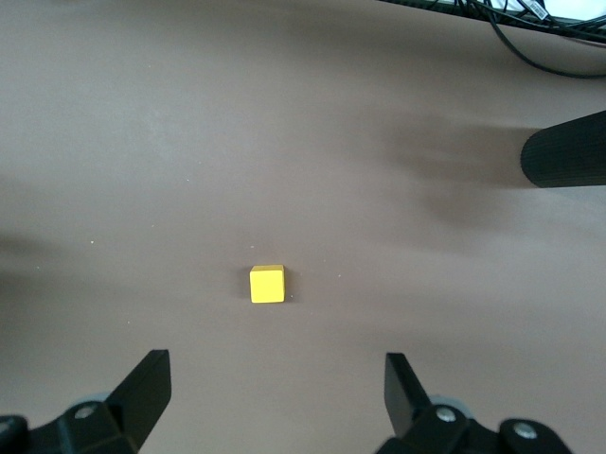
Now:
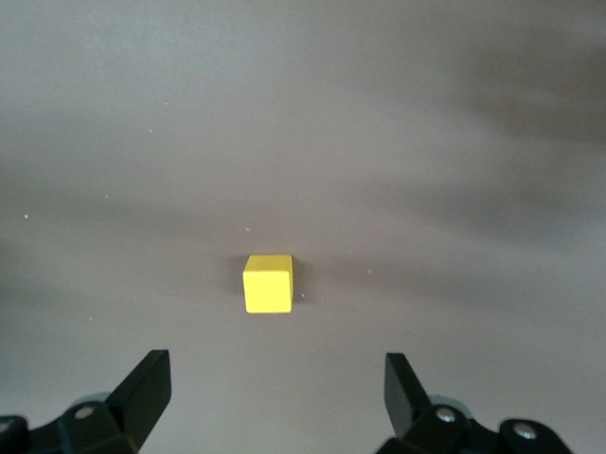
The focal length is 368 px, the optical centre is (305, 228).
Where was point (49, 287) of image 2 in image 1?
[100, 296]
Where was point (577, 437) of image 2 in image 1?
[510, 411]
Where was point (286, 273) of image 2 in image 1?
[280, 271]
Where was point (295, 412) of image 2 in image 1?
[287, 400]
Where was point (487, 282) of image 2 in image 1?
[423, 281]
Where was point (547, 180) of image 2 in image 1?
[452, 207]
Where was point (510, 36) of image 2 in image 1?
[415, 120]
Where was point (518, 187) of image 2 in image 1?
[434, 212]
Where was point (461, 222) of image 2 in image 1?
[399, 238]
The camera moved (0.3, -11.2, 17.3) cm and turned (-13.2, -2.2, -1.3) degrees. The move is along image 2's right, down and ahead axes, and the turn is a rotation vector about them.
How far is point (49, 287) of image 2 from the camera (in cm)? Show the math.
Match in image 1: (100, 296)
Lens distortion: small
With the camera's turn undone = (100, 296) rotated by (13.2, 2.2, 1.3) degrees = (120, 206)
Disparity in y = 206 - 287 = -81 px
Pixels from centre = 206 - 228 = -22 px
Depth = (focal length * move down - pixels from centre * move ahead) / disparity = (368 * (-11.2) - (-22) * 17.3) / (-81) = (-4121.6 - (-380.6)) / (-81) = -3741 / (-81) = 46.2 cm
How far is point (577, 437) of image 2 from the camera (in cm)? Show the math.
Match in image 1: (510, 411)
Lens distortion: small
With the camera's turn undone = (510, 411) rotated by (13.2, 2.2, 1.3) degrees = (508, 322)
Disparity in y = 322 - 437 = -115 px
Pixels from centre = 322 - 228 = 94 px
Depth = (focal length * move down - pixels from centre * move ahead) / disparity = (368 * (-11.2) - 94 * 17.3) / (-115) = (-4121.6 - 1626.2) / (-115) = -5747.8 / (-115) = 50.0 cm
